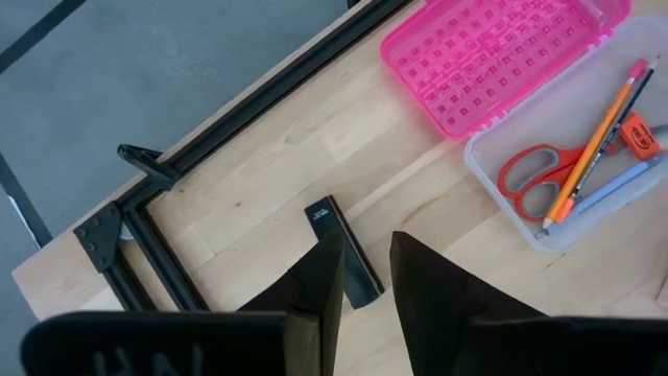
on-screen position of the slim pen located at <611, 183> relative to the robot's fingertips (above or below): above
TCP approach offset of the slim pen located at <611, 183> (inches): 9
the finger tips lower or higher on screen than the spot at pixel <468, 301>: higher
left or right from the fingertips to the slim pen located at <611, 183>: right
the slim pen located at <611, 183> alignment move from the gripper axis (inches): right by 11 and down by 2
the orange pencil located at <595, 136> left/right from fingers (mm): right by 254
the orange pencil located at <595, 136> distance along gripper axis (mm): 246
